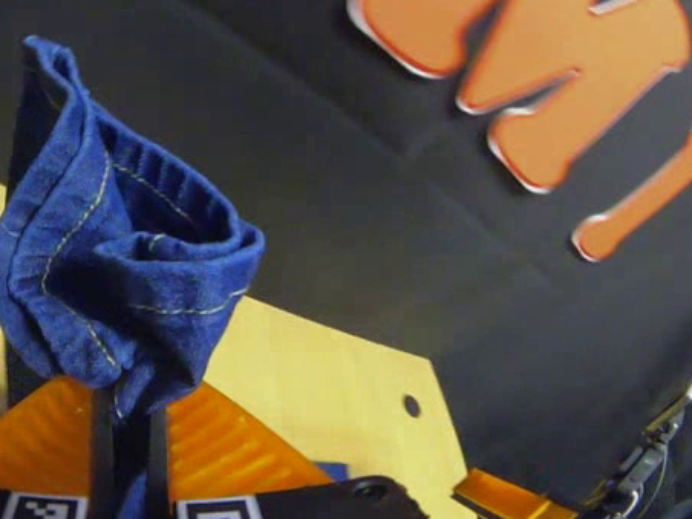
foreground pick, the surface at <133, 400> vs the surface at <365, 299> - the surface at <133, 400>
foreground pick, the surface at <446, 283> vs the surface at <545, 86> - the surface at <545, 86>
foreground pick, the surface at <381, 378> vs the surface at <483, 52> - the surface at <483, 52>
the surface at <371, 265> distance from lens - 67.4 cm
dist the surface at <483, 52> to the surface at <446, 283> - 40.0 cm
